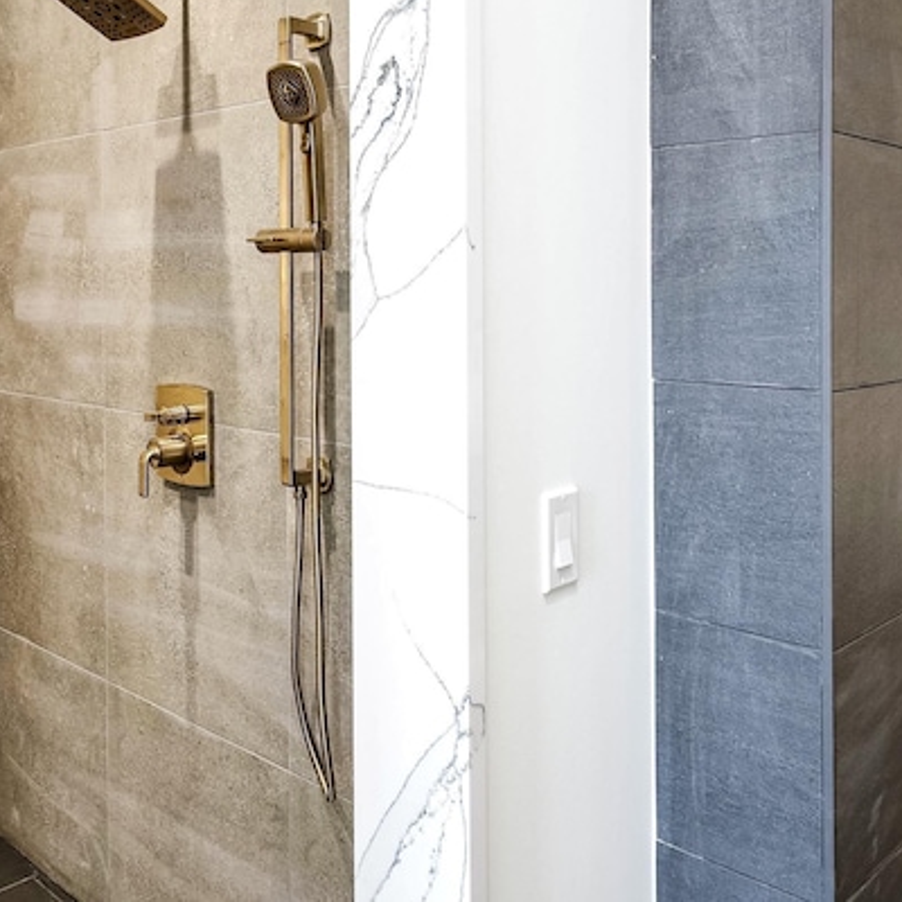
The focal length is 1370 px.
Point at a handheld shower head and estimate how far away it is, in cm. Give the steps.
Position in the image: (303, 113)
Edges: (301, 59), (303, 251)
Size in the image = √((303 - 301)² + (251 - 59)²) = 192 px
True size ≈ 24.7 cm
Distance from the camera = focal length × true size / size in the image = 1370 × 24.7 / 192 = 176.2 cm
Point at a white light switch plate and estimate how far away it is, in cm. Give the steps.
Position in the image: (560, 537)
Edges: (558, 587), (562, 488)
Size in the image = √((562 - 558)² + (587 - 488)²) = 99 px
True size ≈ 11.5 cm
Distance from the camera = focal length × true size / size in the image = 1370 × 11.5 / 99 = 159.1 cm
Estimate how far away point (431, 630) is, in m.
1.49
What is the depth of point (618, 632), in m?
1.70
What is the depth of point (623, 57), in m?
1.66
